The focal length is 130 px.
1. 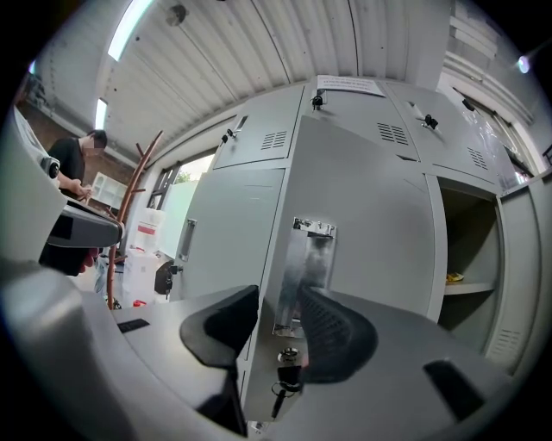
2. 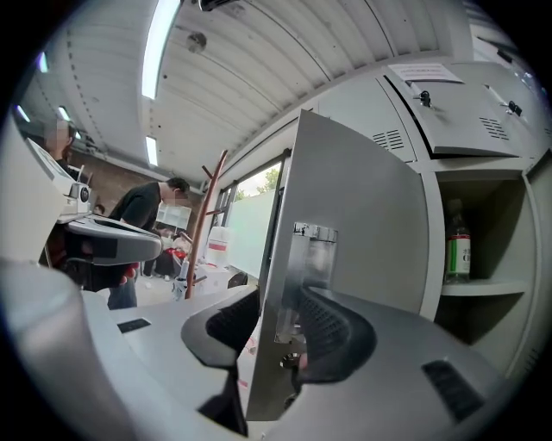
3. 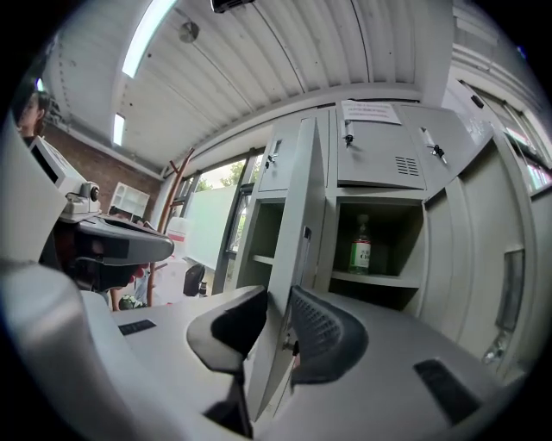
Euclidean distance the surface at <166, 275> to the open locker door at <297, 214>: 174.7 centimetres
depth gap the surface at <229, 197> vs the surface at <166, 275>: 83.2 centimetres
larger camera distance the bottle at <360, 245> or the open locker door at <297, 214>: the bottle
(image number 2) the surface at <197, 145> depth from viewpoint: 230.6 centimetres
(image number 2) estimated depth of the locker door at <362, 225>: 11.8 centimetres
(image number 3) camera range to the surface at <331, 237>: 33.2 centimetres
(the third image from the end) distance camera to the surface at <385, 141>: 20.2 centimetres
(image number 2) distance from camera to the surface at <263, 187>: 227.5 centimetres
